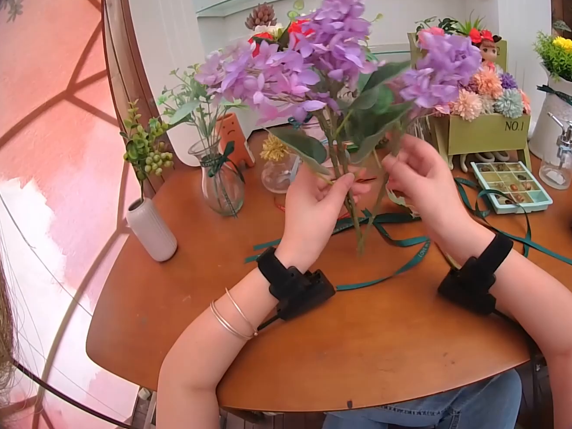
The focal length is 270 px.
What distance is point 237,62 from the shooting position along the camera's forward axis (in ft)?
0.65

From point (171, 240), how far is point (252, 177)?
255mm

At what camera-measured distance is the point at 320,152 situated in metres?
0.26

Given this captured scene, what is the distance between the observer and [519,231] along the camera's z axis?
0.29 m

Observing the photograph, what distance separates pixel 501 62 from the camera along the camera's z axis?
34.4 cm

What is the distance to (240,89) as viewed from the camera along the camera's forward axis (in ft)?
0.69

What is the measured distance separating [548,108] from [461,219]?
0.47 meters

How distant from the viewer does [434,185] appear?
0.728 feet

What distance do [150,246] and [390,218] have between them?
398mm

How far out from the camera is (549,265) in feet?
0.74

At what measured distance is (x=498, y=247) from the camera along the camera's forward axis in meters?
0.18

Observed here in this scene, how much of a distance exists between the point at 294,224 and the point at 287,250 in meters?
0.03

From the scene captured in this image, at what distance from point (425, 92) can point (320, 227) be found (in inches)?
6.49

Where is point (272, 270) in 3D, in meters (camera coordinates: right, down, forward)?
(-0.014, 0.053, 0.250)

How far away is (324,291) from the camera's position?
0.30 m

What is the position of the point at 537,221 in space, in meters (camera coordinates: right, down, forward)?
(0.400, 0.013, 0.287)

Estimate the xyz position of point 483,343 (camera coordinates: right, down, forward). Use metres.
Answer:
(0.205, 0.145, 0.205)

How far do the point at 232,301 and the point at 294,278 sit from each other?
65 millimetres
